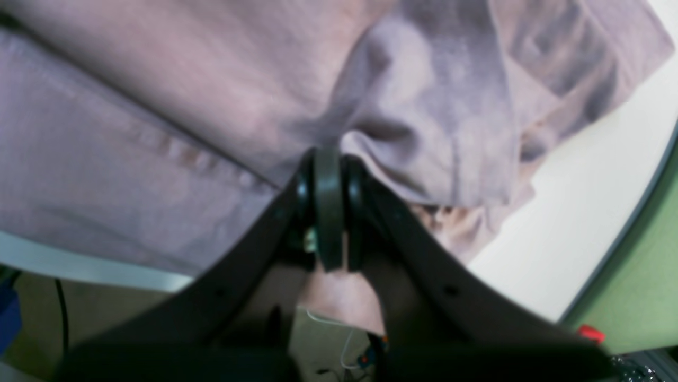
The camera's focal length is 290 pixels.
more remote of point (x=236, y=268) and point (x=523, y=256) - point (x=523, y=256)
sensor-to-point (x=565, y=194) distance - 0.147 metres
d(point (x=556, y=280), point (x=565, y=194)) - 0.056 metres
